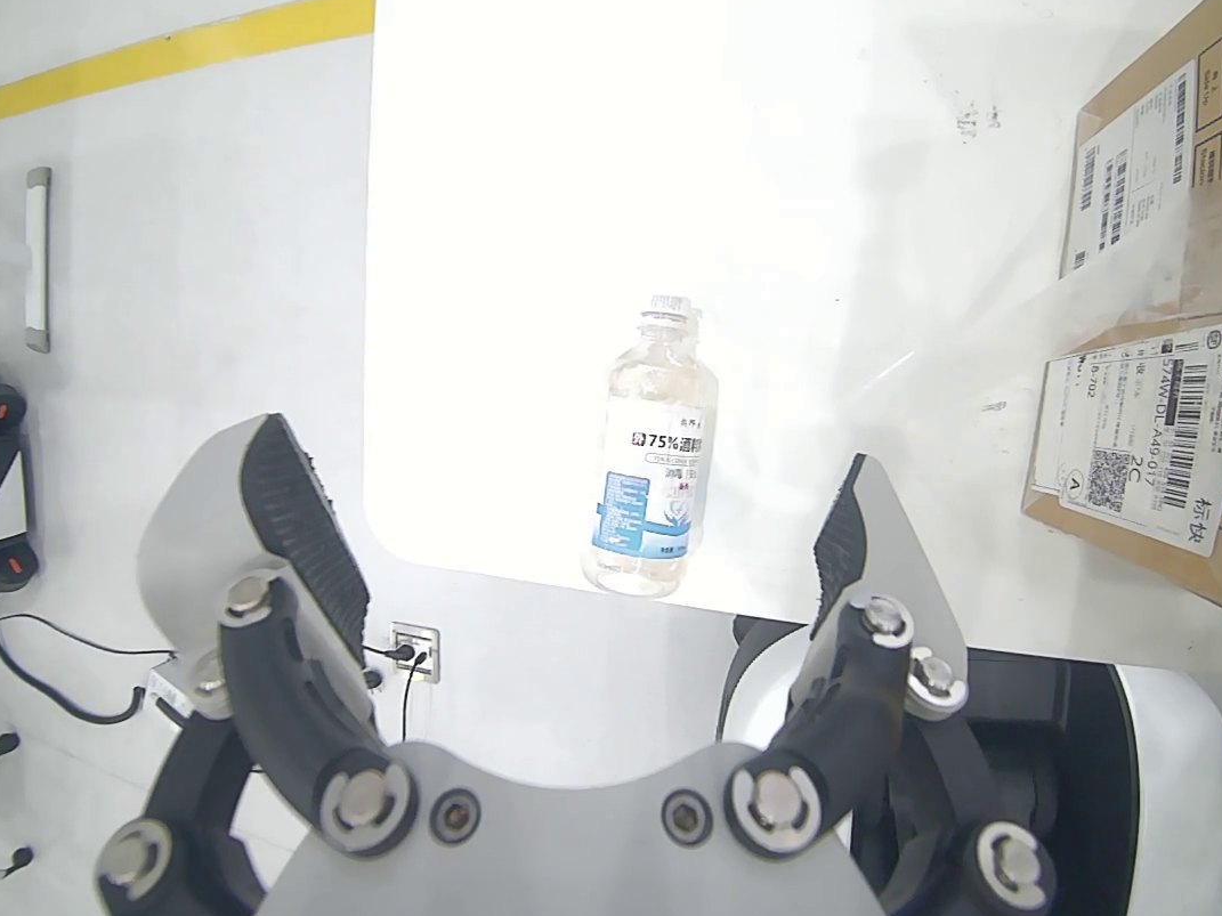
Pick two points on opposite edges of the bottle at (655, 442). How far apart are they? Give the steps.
True size ≈ 17.8 cm
Edges: (634, 595), (676, 297)
Size in the image = √((676 − 634)² + (595 − 297)²) = 301 px
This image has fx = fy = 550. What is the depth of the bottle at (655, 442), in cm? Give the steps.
Distance = focal length × true size / size in the image = 550 × 17.8 / 301 = 32.5 cm
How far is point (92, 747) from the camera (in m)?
1.428
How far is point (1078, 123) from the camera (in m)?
0.290
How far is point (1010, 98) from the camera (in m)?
0.299
